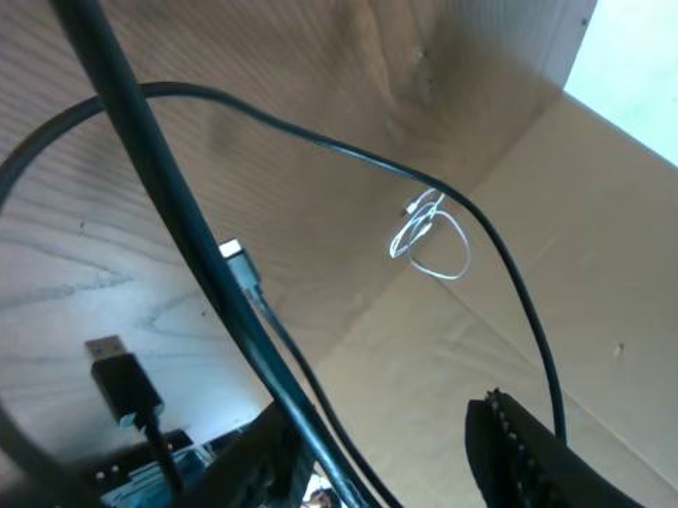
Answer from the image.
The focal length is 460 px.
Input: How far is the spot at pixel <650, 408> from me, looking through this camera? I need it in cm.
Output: 68.9 centimetres, roughly.
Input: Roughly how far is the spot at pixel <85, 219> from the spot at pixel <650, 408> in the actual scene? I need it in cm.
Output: They're about 82.1 centimetres apart.
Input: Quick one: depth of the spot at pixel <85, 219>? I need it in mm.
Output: Depth: 215 millimetres.
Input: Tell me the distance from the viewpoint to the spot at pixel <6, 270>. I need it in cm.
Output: 20.3 centimetres, roughly.
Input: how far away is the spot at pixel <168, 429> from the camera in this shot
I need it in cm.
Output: Roughly 50.5 centimetres from the viewpoint.
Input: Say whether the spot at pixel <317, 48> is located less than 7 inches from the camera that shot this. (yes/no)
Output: no
